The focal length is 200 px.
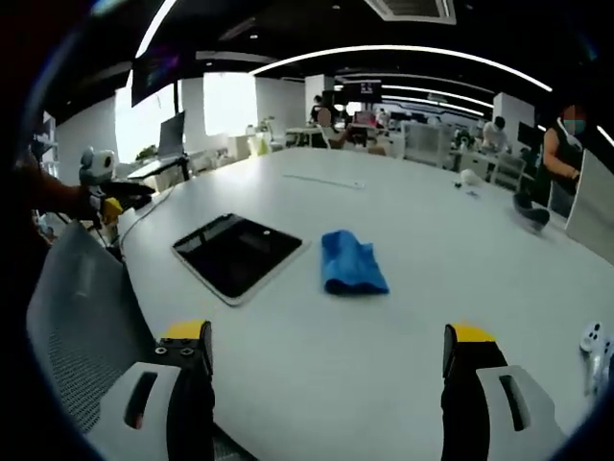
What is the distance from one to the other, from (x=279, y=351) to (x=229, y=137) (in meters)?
5.29

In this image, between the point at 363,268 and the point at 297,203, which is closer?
the point at 363,268

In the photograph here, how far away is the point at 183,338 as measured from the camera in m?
0.08

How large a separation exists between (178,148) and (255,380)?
1068mm

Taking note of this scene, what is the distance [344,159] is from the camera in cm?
91.2

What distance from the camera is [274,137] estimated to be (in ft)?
11.92

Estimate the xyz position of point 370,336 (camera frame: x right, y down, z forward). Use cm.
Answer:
(5.5, 10.8, 19.1)

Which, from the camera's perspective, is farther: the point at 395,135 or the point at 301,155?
the point at 395,135

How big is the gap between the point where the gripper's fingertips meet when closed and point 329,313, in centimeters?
9.9

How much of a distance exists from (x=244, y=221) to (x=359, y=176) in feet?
1.46

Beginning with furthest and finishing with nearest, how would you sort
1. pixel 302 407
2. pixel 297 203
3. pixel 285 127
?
pixel 285 127, pixel 297 203, pixel 302 407

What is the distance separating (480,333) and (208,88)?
19.979 feet

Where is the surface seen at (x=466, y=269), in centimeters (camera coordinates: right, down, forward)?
(24.4, 5.7, 26.7)

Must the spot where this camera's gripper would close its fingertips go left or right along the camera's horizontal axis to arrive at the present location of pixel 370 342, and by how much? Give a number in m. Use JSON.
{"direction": "right", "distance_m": 0.043}

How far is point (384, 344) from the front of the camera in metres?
0.18

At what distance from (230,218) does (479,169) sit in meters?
2.93

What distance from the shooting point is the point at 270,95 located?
16.882 feet

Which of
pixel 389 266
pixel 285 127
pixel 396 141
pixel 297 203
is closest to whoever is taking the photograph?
pixel 389 266

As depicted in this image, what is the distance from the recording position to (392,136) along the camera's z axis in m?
2.44

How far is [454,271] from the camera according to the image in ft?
0.87

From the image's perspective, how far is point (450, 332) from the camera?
0.08 metres

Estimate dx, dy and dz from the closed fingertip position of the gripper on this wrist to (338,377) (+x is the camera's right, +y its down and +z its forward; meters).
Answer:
(0.007, 0.077, 0.026)

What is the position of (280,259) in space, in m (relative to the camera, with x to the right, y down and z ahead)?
(-0.057, 0.037, 0.297)

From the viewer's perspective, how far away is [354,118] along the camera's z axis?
2799mm

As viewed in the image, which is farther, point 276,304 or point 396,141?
point 396,141

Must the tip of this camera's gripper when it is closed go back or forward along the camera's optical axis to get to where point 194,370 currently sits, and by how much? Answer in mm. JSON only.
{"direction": "back", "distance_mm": 72}

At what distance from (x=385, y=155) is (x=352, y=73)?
4867 millimetres
